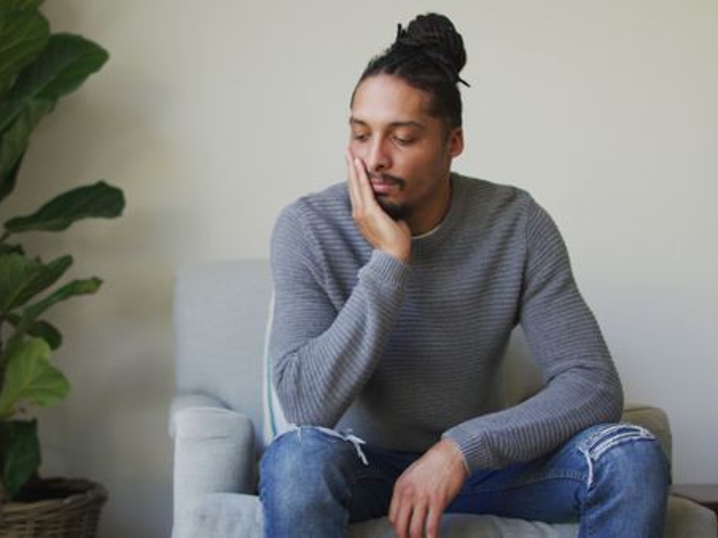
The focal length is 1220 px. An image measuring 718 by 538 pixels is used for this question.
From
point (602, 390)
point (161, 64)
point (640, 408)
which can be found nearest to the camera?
point (602, 390)

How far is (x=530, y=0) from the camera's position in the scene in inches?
113

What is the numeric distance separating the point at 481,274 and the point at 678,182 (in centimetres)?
117

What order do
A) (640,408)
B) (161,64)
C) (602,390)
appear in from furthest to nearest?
1. (161,64)
2. (640,408)
3. (602,390)

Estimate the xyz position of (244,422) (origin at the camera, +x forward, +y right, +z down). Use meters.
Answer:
(1.95, -0.18, 0.25)

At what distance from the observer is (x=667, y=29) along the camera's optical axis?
2.91m

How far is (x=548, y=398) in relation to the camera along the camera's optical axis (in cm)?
175

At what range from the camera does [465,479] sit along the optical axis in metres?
1.70

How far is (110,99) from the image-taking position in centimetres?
277

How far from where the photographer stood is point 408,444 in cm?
190

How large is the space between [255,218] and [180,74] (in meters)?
0.37

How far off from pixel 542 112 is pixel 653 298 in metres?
0.52

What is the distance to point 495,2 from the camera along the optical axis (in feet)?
9.39

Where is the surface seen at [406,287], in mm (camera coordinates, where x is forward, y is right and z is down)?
(1799, 70, 27)

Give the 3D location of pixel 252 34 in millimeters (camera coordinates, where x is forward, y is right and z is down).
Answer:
(2808, -245, -541)

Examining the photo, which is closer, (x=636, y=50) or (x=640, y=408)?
(x=640, y=408)

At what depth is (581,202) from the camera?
2904 millimetres

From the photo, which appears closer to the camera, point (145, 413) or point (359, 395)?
point (359, 395)

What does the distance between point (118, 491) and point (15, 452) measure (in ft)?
1.37

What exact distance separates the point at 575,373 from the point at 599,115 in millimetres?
1234

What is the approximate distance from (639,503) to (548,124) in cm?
147

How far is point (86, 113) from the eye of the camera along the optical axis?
2763mm

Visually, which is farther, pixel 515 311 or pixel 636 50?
pixel 636 50
